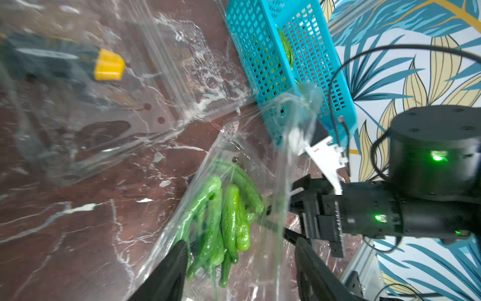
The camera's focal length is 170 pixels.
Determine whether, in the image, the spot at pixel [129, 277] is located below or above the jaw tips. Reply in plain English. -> The spot at pixel [129, 277] appears below the jaw tips in the image.
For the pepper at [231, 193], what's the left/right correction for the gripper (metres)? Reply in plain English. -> It's 0.011 m to the left.
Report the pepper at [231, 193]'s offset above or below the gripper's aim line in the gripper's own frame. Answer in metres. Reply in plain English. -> Go 0.063 m down.
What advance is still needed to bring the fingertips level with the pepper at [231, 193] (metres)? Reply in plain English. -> 0.114 m forward.
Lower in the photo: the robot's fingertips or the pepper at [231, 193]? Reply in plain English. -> In the photo, the robot's fingertips appear lower than the pepper at [231, 193].
